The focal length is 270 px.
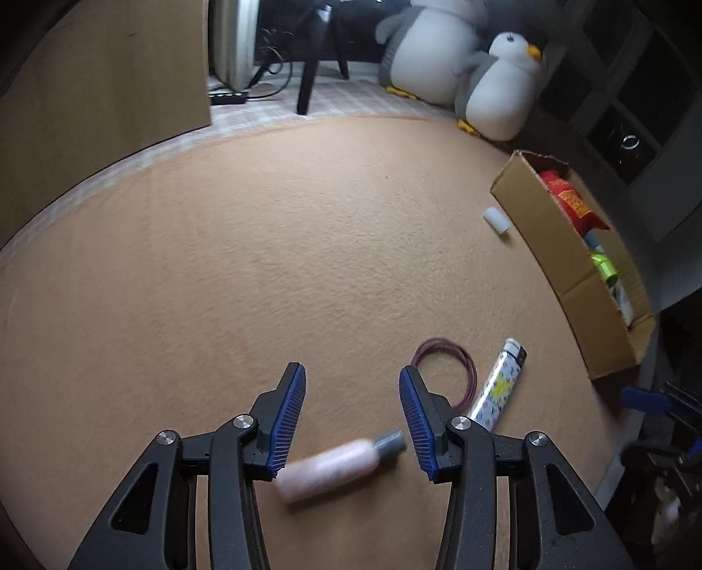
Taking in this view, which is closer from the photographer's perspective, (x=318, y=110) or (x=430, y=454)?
(x=430, y=454)

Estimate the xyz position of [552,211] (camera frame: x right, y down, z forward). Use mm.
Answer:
(195, -85, 202)

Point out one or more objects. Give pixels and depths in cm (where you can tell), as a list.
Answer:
- purple hair band (448, 364)
- small white case (497, 219): 23.8 cm
- grey cap (390, 444): 13.1 cm
- tripod leg (309, 75): 24.7 cm
- patterned lighter (498, 386): 16.1 cm
- cardboard box (549, 237): 21.6 cm

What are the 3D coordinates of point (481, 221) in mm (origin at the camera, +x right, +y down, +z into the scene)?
(131, -79, 245)

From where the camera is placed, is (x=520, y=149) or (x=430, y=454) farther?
(x=520, y=149)

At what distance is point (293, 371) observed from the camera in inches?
4.36

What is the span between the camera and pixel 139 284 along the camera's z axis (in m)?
0.149

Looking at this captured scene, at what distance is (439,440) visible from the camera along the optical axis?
2.86 inches

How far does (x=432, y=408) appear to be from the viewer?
0.288ft

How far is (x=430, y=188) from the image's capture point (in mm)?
248

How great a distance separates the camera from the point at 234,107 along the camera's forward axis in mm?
266

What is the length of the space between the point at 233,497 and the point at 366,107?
42.1cm

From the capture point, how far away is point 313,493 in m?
0.109

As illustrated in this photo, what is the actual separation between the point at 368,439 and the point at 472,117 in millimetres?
441

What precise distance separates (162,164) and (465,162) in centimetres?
35.4

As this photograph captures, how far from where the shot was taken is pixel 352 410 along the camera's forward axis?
14.8 cm

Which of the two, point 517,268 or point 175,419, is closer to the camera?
point 175,419

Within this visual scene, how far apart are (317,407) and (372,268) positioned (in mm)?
102
